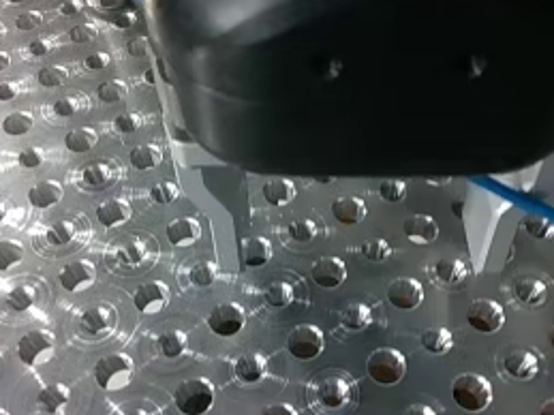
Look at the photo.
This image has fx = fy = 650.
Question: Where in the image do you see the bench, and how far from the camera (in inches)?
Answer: x=65, y=304, 6 in

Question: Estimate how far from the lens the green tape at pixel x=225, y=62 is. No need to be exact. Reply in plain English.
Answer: No green tape in view, so I can't say.

